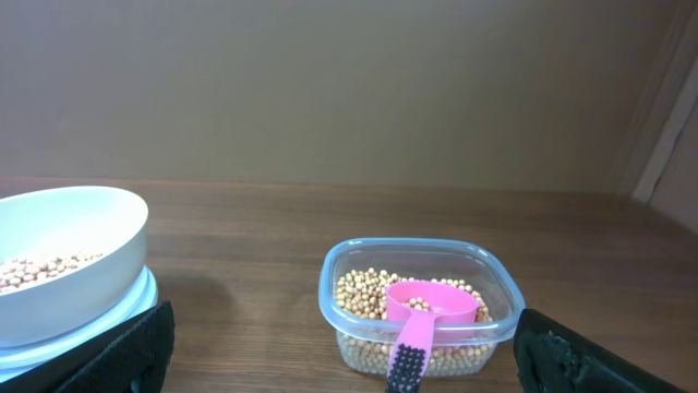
gripper move to the pink scoop (L/R, U/D, F/B): 44 mm to the right, 103 mm down and 94 mm forward
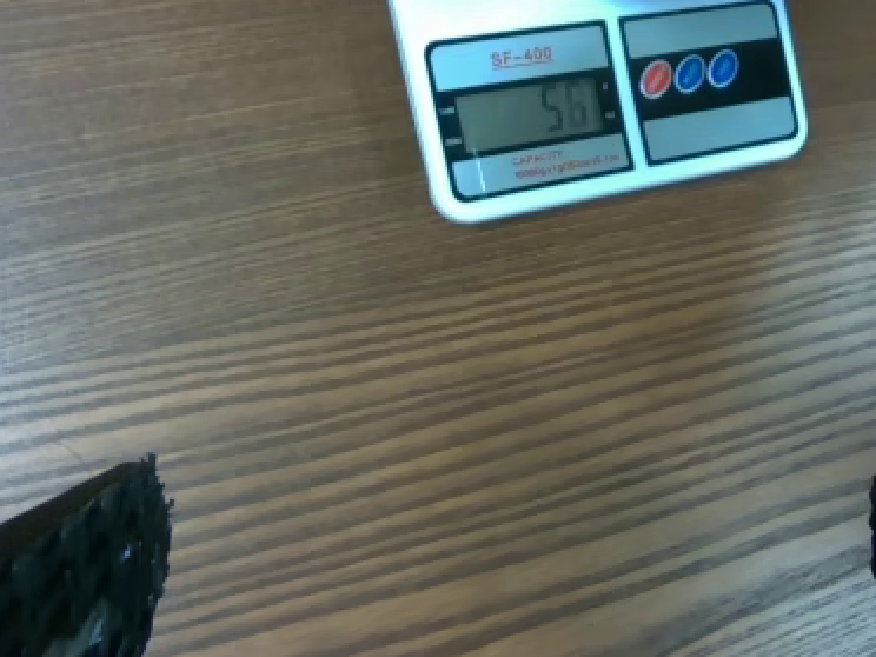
gripper move to the white scale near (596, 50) (L/R, U/D, F/B): 21 mm to the right, 13 mm up and 207 mm forward
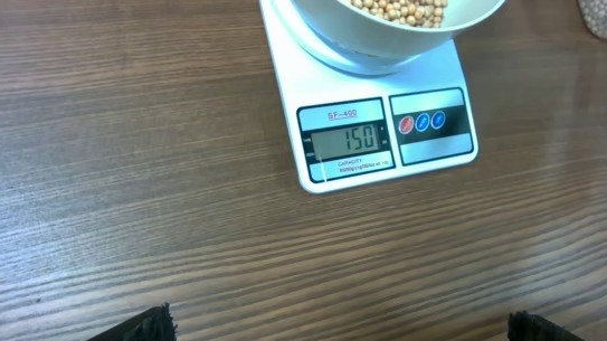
gripper move to the white scale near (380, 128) (L/R, U/D, F/B): 22 mm to the right, 2 mm up and 201 mm forward
